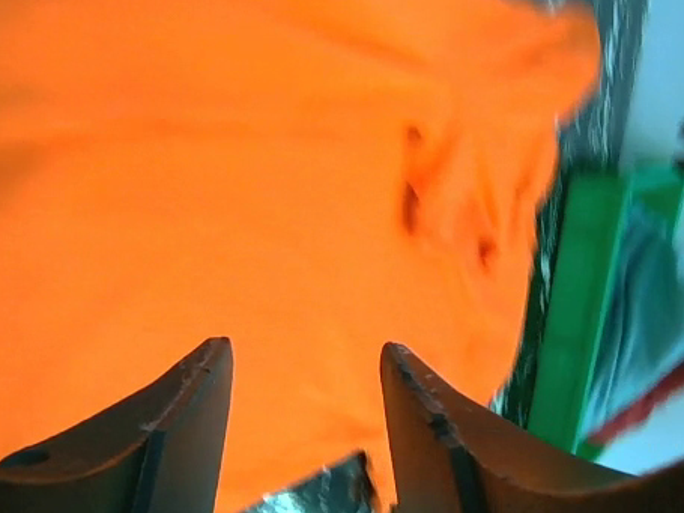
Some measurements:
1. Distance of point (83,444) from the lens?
7.7 cm
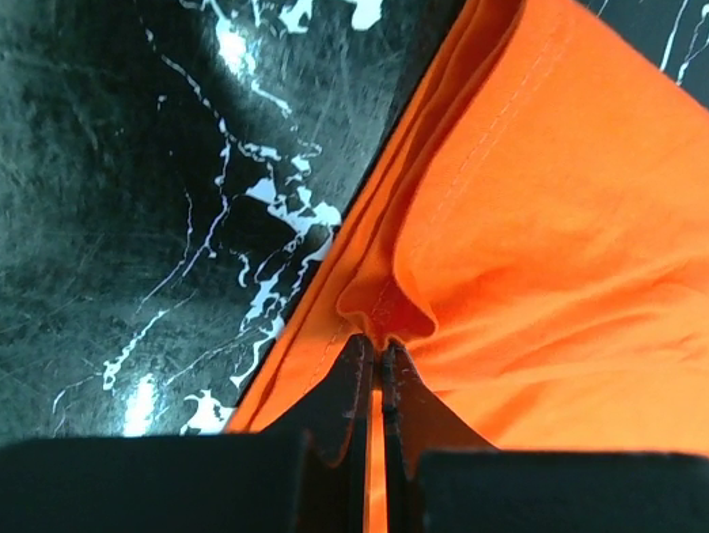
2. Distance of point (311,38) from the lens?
10.7 cm
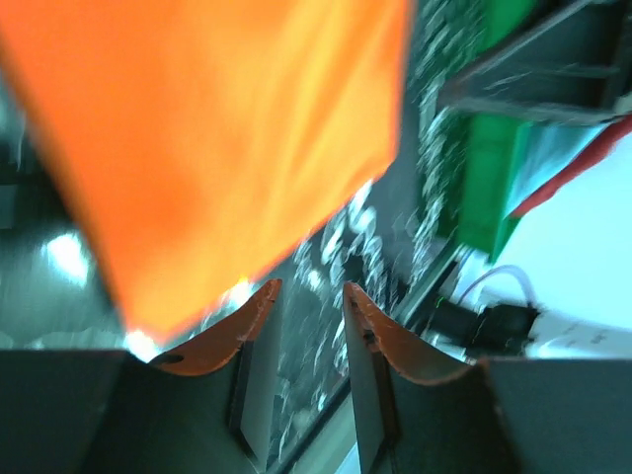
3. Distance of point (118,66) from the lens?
12.5 cm
